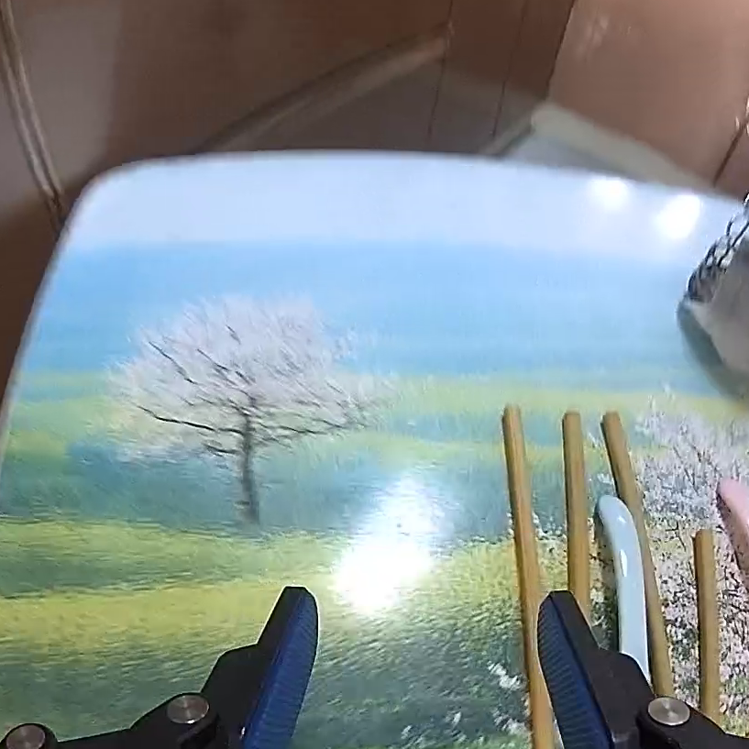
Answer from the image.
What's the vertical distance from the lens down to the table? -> 20.9 cm
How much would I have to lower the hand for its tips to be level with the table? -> 7.9 cm
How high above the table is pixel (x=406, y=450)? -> 0.0 cm
